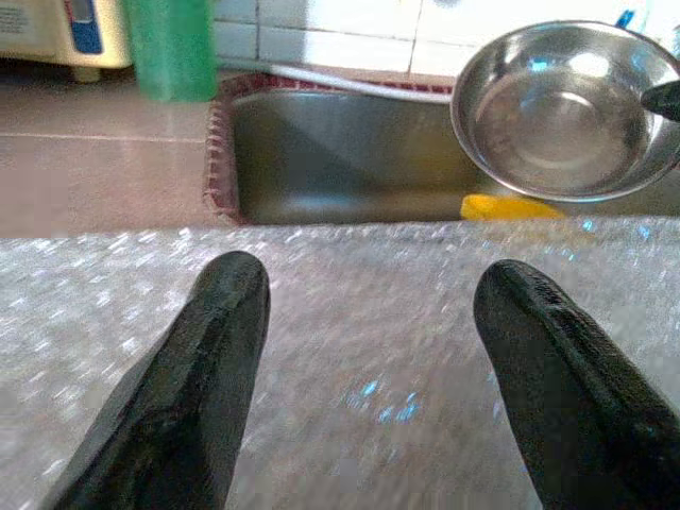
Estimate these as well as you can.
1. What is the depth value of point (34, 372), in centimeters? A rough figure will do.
The depth is 10 centimeters.
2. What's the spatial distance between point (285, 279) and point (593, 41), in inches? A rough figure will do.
Roughly 10 inches in a straight line.
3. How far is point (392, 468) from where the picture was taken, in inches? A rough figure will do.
The depth is 4 inches.
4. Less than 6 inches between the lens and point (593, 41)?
No
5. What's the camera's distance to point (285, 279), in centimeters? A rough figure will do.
Looks like 14 centimeters.
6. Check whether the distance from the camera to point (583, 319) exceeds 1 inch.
Yes
